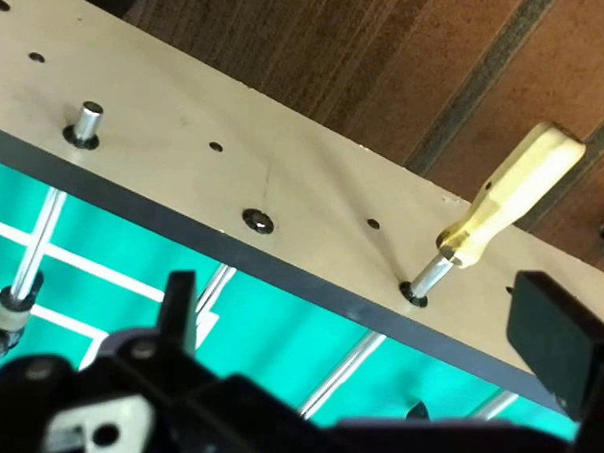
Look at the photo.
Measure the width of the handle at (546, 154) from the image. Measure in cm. 3.5 centimetres
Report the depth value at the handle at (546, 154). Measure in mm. 390 millimetres
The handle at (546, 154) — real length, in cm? 11.7 centimetres
